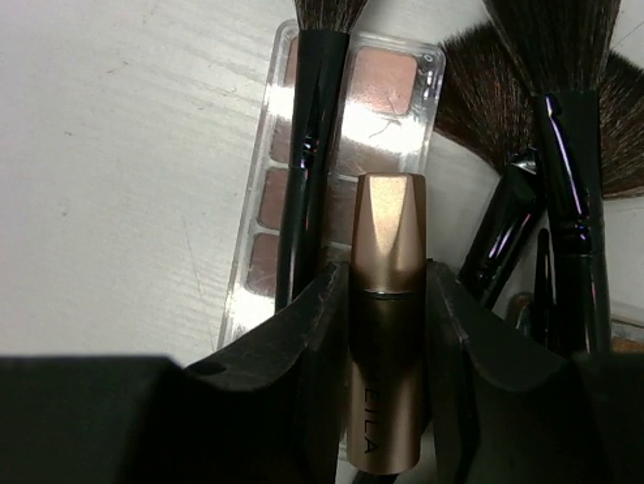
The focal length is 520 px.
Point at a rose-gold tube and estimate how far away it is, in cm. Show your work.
Location: (386, 315)
Edge pixels: (384, 474), (389, 174)
Apparent size = sqrt((389 - 384)**2 + (474 - 174)**2) = 300 px
Actual size ~ 8.1 cm
Depth = focal length * actual size / apparent size = 520 * 8.1 / 300 = 14.0 cm
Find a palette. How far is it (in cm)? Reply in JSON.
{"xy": [393, 80], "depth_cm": 15.9}
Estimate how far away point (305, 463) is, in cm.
7.6
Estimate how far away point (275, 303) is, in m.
0.15
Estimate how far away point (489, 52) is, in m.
0.15
